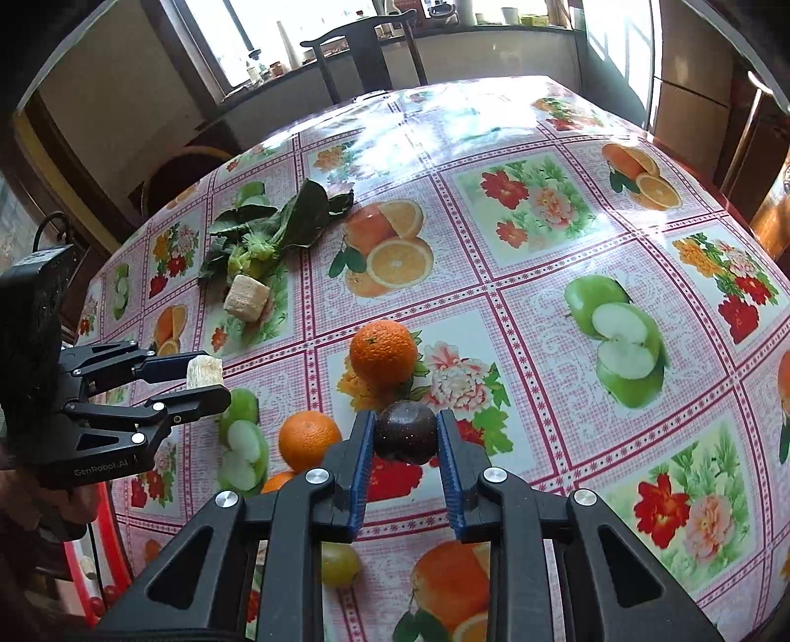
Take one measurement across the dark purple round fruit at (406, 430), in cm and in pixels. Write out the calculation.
Actual size ~ 2.6 cm
Endpoints: (405, 462), (408, 400)
Size in the image = sqrt((408 - 405)**2 + (462 - 400)**2) = 62 px
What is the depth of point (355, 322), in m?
0.200
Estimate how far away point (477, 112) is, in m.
0.254
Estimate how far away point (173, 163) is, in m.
1.049
